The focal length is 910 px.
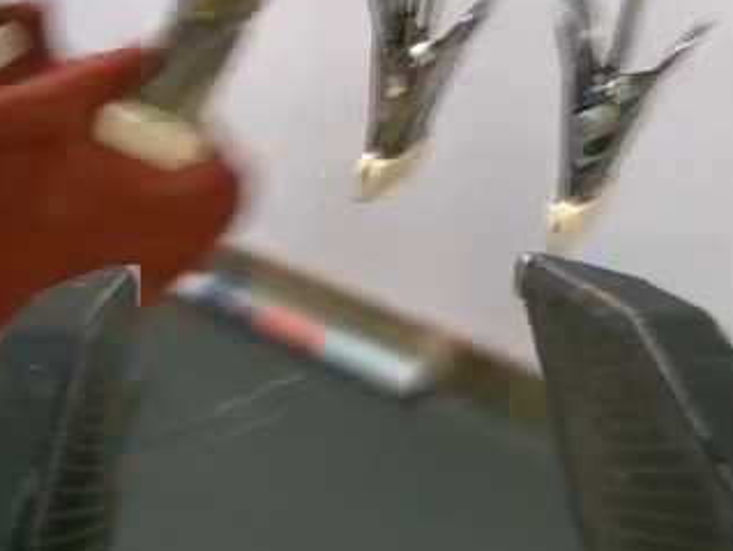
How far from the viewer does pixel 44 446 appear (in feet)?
0.21

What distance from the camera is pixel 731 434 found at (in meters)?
0.07

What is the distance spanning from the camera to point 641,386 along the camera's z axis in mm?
79

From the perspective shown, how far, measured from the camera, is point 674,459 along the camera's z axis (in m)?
0.07

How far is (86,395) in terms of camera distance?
7.3 centimetres
